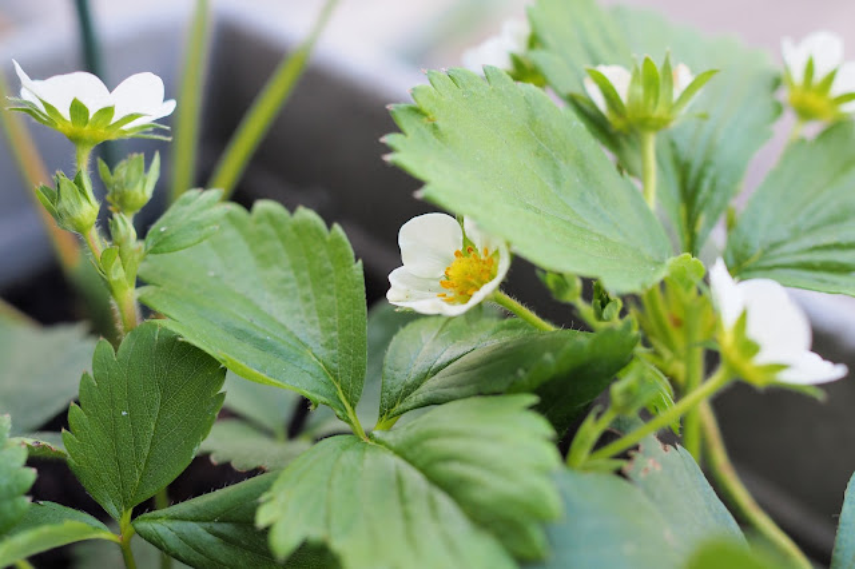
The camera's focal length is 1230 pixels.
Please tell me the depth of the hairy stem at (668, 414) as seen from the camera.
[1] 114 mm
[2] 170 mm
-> [2] 170 mm
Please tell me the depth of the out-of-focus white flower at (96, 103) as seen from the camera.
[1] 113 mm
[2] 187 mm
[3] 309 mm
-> [2] 187 mm
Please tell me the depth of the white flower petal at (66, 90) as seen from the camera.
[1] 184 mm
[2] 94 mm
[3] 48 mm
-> [1] 184 mm
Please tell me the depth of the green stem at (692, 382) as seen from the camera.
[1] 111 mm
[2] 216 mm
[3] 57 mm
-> [2] 216 mm
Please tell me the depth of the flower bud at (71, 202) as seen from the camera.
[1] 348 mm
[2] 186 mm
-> [2] 186 mm
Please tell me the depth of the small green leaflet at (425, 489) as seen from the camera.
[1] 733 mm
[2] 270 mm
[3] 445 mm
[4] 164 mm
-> [4] 164 mm
